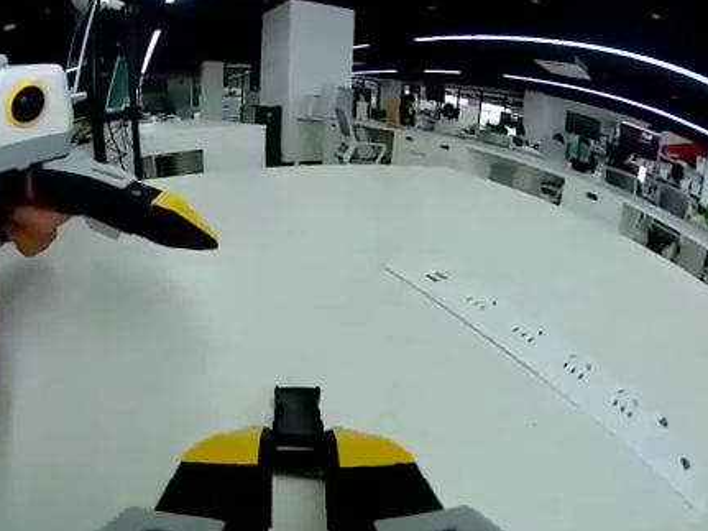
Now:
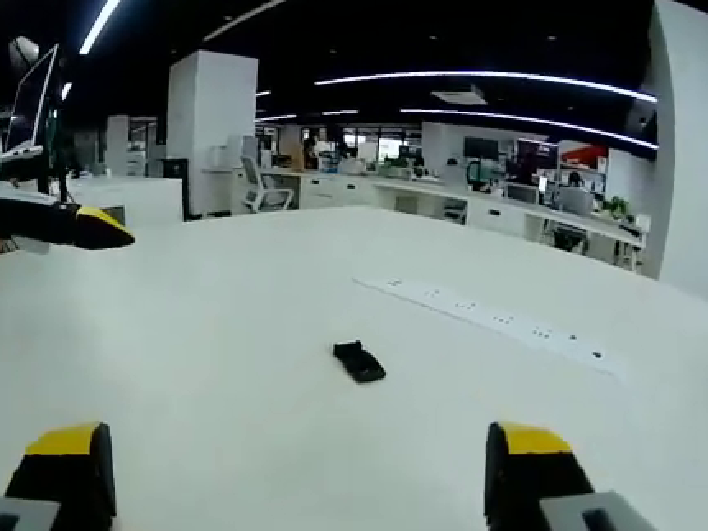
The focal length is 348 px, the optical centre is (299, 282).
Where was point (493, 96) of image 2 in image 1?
[597, 72]
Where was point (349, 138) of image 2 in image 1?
[450, 99]
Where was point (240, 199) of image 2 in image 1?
[332, 150]
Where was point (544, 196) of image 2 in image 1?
[642, 187]
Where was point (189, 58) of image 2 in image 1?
[282, 7]
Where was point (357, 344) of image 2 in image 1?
[310, 388]
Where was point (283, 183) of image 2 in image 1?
[377, 137]
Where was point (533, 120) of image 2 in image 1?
[635, 104]
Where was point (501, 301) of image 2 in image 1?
[580, 331]
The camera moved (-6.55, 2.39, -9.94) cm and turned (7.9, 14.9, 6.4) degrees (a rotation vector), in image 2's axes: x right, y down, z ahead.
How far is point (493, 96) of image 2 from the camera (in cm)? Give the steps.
Same point in image 1: (597, 72)
Lens distortion: too large to triangulate
Depth ≈ 461.6 cm
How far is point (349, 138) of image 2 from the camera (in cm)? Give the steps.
Same point in image 1: (450, 99)
Lens distortion: too large to triangulate
Depth ≈ 543.6 cm
